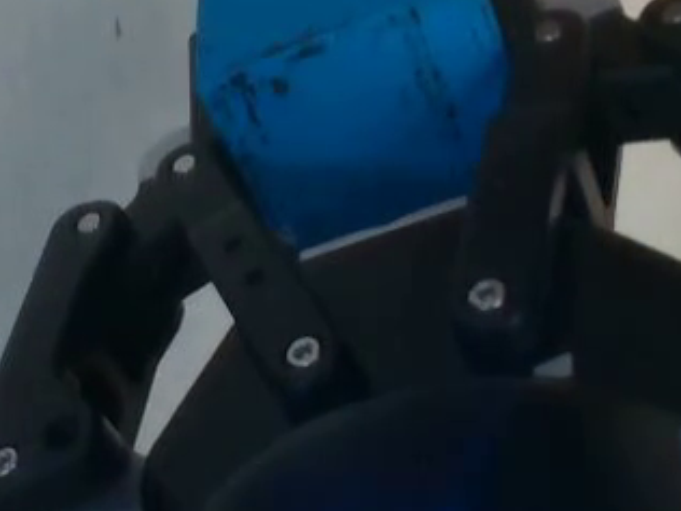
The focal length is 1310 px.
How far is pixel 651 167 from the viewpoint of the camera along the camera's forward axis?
421mm

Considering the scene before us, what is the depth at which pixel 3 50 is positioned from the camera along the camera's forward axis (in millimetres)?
376

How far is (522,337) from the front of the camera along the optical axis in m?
0.14

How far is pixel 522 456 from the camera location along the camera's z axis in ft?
0.39

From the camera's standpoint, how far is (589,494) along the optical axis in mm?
115

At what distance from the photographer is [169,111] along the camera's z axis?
391 millimetres

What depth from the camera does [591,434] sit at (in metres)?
0.12
